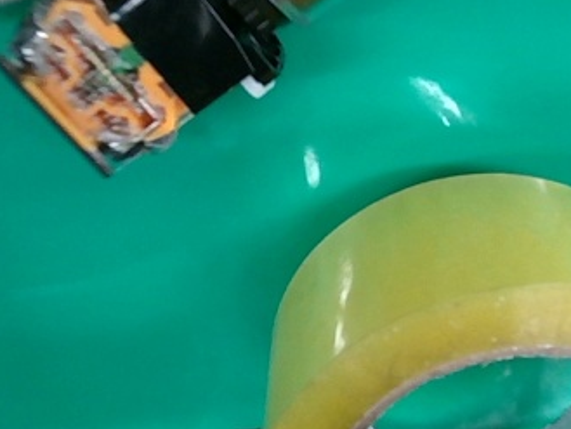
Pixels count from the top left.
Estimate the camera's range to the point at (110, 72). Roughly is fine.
13 centimetres
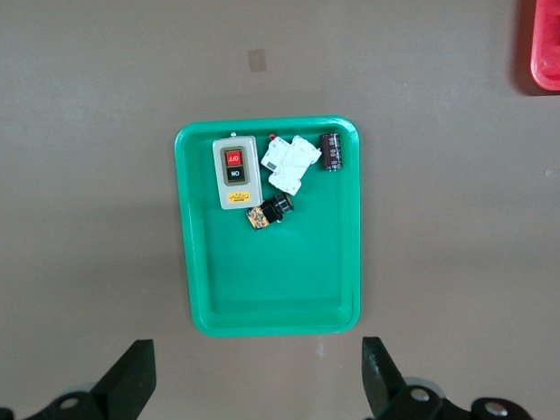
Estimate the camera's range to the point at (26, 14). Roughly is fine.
49 centimetres
